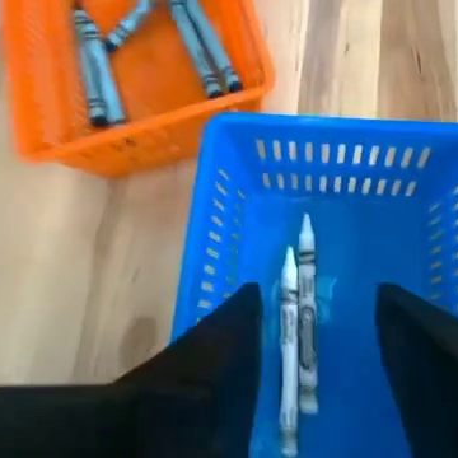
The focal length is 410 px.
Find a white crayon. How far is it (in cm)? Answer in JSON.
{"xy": [308, 311], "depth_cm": 19.4}
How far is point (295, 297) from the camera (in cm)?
19.5
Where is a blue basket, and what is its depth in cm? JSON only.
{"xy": [387, 180], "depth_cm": 19.7}
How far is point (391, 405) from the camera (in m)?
0.19
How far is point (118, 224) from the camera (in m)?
0.22
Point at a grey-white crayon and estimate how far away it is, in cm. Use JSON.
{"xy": [181, 18], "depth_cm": 23.8}
